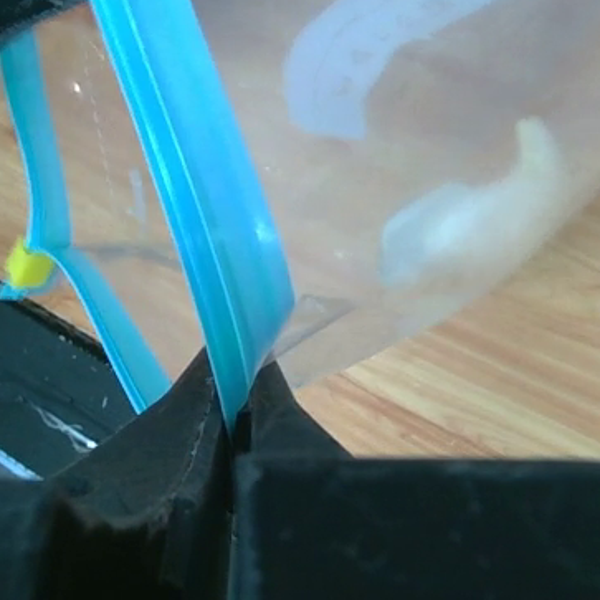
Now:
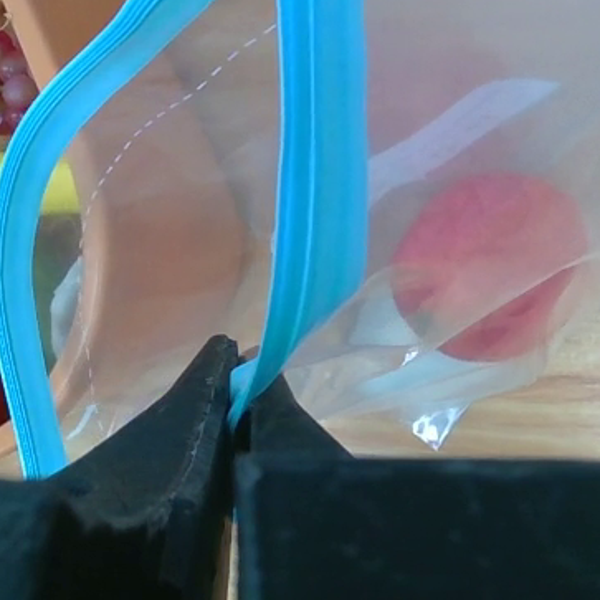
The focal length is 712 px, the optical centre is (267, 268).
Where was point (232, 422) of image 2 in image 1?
on the gripper
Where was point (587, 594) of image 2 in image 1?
on the gripper
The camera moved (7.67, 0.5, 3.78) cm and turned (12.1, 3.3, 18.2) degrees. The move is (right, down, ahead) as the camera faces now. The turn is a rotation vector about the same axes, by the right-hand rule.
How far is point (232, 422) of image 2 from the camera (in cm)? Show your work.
Same point in image 1: it moves with the camera, so can't triangulate
Depth ≈ 10.9 cm
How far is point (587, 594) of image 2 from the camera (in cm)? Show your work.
Same point in image 1: it moves with the camera, so can't triangulate
Depth ≈ 3.0 cm
